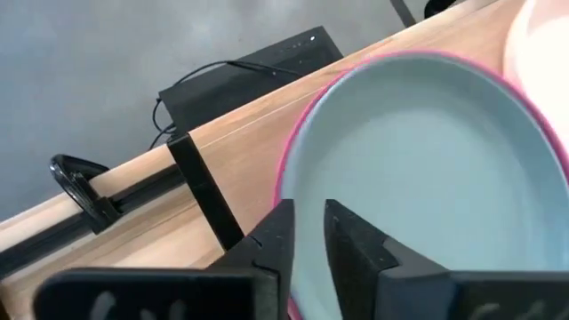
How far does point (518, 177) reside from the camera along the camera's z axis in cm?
18.7

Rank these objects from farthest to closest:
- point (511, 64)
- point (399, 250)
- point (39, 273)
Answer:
point (39, 273) → point (511, 64) → point (399, 250)

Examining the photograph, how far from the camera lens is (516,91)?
0.585 feet

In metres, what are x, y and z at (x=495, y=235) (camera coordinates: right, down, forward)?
(0.135, 0.047, 0.184)

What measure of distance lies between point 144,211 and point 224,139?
164 millimetres

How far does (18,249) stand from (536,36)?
1.565ft

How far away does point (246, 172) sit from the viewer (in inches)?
7.24

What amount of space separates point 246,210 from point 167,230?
155mm

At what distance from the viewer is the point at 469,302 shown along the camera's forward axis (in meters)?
0.036

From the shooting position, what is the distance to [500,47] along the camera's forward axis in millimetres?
220

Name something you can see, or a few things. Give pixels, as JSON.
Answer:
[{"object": "magenta plate", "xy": [286, 160]}]

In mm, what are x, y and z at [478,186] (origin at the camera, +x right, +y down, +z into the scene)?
(127, 16, 188)

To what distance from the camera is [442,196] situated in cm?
18.6

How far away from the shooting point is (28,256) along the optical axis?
265 mm

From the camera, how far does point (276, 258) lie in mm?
63

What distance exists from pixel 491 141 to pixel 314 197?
12.9cm

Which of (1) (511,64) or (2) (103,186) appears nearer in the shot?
(1) (511,64)

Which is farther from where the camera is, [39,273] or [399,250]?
[39,273]
